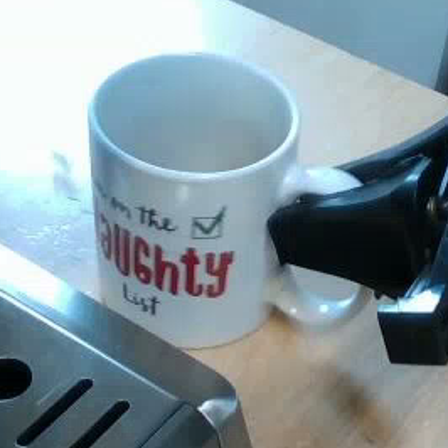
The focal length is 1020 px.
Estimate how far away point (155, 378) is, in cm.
34.7
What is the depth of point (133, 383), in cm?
34.4
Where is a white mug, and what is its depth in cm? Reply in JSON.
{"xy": [192, 130], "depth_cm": 43.0}
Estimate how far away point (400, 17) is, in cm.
130.5
